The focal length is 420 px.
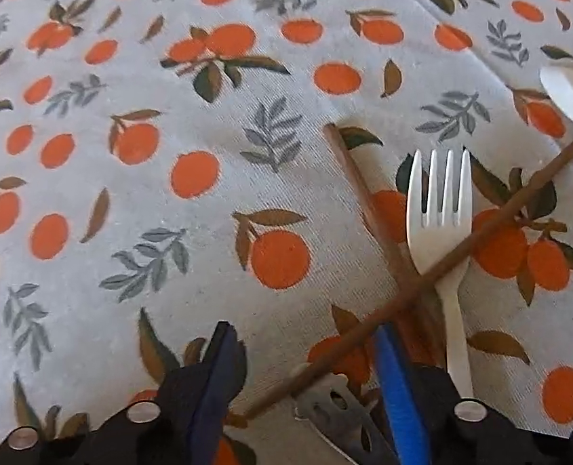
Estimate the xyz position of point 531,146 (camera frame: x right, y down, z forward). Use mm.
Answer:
(106, -38, 156)

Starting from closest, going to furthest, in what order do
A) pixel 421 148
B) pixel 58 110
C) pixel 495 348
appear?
pixel 495 348, pixel 421 148, pixel 58 110

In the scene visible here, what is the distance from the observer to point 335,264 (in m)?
0.144

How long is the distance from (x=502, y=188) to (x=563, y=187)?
0.102 feet

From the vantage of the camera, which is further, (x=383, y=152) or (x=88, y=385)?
(x=383, y=152)

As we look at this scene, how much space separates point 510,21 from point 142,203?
0.215 m

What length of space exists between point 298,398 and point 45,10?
297 millimetres

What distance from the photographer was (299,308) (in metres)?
0.139

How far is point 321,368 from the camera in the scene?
0.130m

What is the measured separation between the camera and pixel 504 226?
143 mm

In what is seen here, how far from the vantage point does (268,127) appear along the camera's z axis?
16.9 centimetres

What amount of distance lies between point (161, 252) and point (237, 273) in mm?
31

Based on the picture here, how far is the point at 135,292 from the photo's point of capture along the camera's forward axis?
0.478 ft

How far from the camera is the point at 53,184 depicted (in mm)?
168

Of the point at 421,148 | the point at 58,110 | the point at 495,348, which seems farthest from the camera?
the point at 58,110

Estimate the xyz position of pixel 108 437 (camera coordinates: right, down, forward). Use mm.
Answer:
(-35, 40, 69)

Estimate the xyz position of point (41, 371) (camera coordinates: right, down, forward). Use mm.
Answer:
(-96, 54, 136)

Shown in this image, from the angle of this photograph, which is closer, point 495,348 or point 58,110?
point 495,348

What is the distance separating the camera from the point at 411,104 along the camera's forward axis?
168 mm

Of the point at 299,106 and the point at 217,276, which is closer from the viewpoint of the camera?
the point at 217,276

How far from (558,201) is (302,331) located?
0.381 ft

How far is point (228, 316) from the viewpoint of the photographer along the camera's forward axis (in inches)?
5.50

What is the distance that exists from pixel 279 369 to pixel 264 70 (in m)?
0.130
